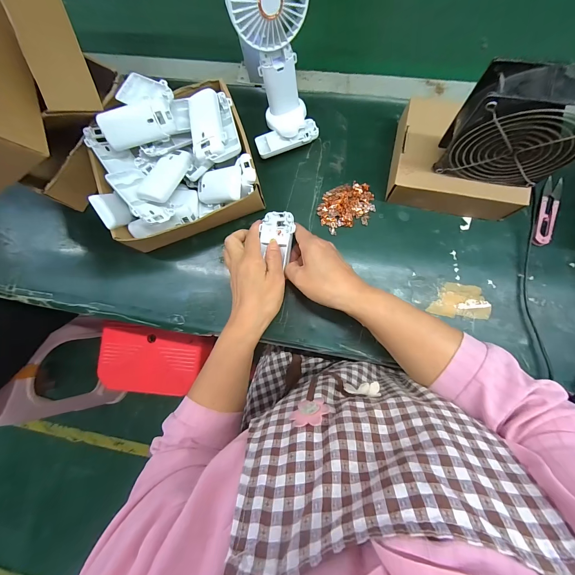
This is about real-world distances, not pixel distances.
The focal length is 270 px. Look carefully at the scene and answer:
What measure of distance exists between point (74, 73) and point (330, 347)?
1.575 ft

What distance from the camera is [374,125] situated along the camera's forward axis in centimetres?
41.1

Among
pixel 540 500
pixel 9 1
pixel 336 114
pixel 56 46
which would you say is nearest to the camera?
pixel 540 500

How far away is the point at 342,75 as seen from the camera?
422 millimetres

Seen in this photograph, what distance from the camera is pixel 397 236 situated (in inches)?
15.38

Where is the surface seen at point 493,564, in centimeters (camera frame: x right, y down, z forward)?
(11.1, 15.0, 14.5)

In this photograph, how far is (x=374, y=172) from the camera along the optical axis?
40.5 cm

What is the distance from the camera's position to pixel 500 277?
37.1 centimetres

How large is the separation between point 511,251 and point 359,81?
34.3 centimetres

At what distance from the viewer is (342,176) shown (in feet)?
1.341

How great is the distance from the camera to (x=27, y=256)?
45.3cm

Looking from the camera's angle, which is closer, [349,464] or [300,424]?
[349,464]

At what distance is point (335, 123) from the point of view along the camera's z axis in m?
0.417

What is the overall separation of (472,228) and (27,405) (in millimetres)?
1168

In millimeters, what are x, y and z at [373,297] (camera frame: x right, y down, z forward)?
(93, 11, 288)

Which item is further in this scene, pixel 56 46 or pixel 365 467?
pixel 56 46

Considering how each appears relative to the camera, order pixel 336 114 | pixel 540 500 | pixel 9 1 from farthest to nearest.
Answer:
pixel 336 114, pixel 9 1, pixel 540 500

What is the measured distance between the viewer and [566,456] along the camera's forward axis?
0.210 m

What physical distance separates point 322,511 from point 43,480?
1.672 metres

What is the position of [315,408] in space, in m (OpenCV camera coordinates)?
(0.028, 0.118, 0.261)

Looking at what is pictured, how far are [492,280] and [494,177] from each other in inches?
5.39

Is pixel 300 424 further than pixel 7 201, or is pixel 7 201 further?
pixel 7 201

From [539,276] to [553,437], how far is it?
22.9 cm
